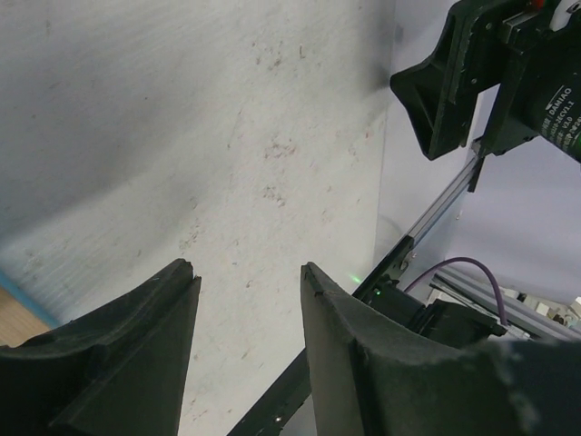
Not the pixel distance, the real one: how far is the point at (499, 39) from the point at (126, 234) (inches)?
8.0 in

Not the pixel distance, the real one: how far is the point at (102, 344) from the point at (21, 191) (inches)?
3.9 in

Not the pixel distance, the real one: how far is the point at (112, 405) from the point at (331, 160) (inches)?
9.7 in

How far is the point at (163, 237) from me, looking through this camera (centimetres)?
19.7 cm

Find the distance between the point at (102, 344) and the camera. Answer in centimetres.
6.6 cm

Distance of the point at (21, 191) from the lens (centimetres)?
13.3 cm

